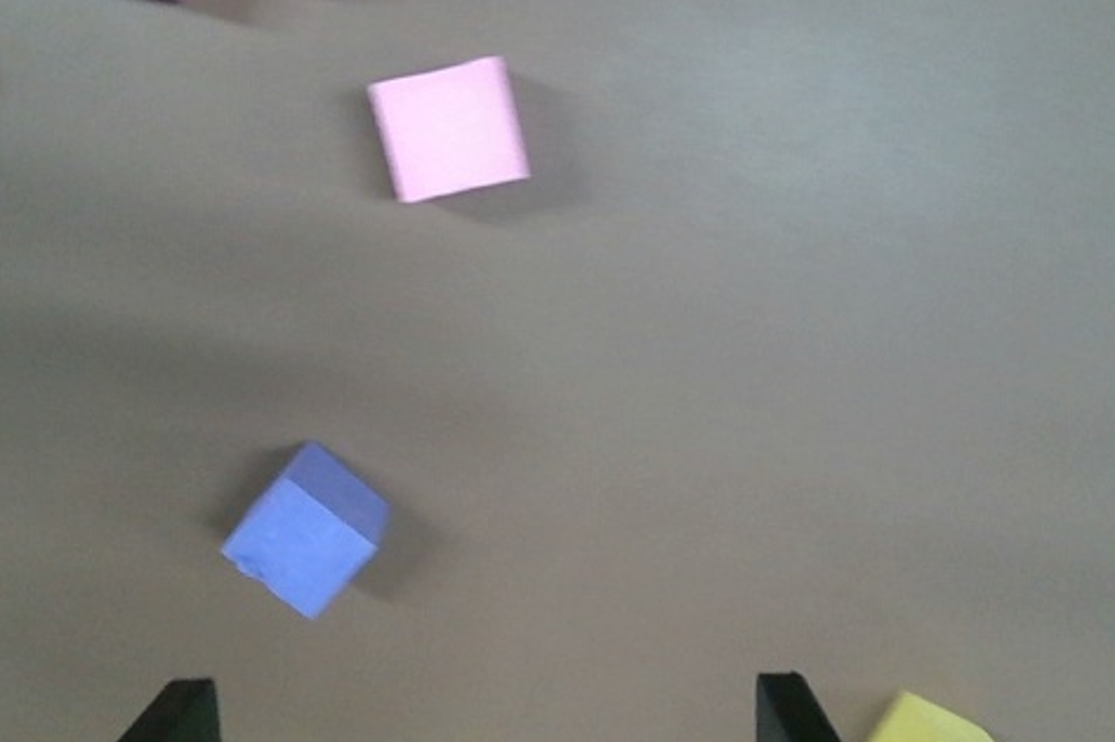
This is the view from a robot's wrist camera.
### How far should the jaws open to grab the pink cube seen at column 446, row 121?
6.5 cm or so.

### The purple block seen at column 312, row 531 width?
Approximately 6.4 cm.

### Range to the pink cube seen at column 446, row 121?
43.9 cm or so.

